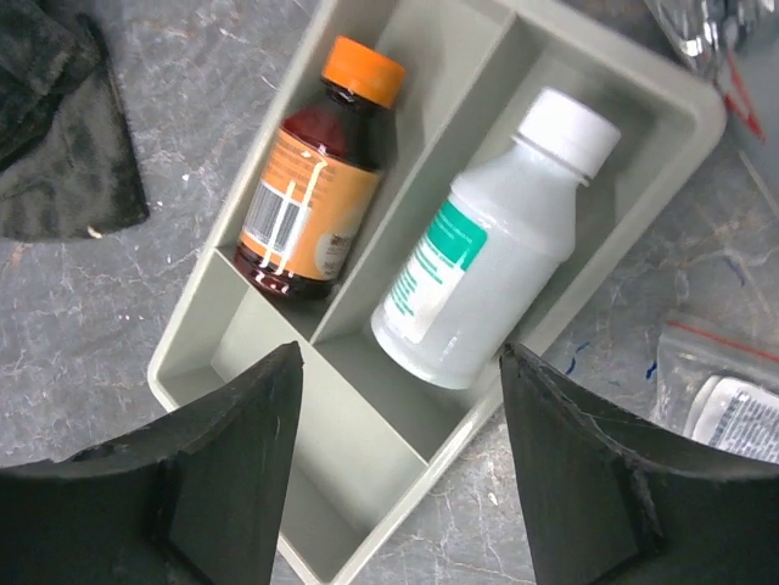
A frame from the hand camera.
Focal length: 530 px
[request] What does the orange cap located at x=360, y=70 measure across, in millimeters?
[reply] 16 mm
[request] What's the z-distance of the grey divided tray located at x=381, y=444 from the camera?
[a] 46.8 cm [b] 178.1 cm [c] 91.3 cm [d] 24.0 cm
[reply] d
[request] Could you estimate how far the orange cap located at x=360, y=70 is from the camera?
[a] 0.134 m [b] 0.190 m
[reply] b
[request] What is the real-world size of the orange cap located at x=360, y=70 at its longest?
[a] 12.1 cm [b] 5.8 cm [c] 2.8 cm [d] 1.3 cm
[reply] c
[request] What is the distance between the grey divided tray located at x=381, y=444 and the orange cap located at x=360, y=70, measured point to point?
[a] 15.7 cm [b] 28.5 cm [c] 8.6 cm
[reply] a
